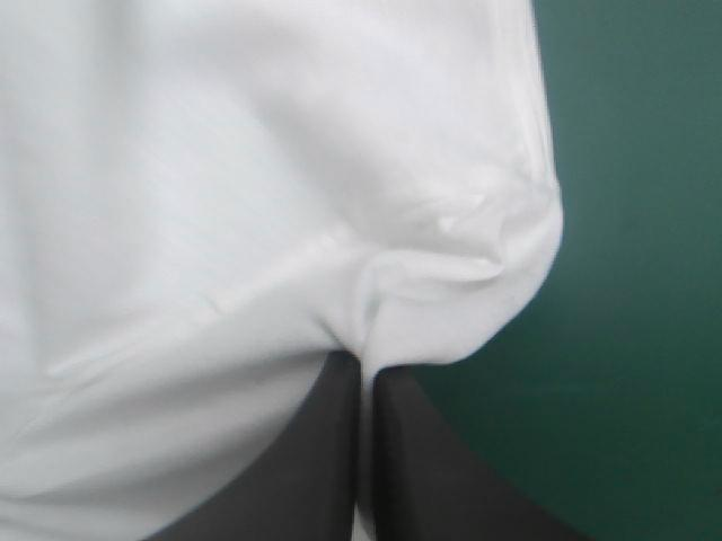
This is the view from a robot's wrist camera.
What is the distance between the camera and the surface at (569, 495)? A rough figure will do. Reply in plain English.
From where the picture was taken, the surface at (569, 495) is about 17 cm away.
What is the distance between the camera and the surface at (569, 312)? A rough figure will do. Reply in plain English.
From where the picture was taken, the surface at (569, 312) is about 16 cm away.
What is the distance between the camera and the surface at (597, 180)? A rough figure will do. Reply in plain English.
From where the picture was taken, the surface at (597, 180) is about 15 cm away.
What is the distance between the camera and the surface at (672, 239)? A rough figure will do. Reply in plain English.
From where the picture was taken, the surface at (672, 239) is about 16 cm away.
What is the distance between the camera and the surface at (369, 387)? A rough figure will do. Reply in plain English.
From where the picture was taken, the surface at (369, 387) is about 10 cm away.
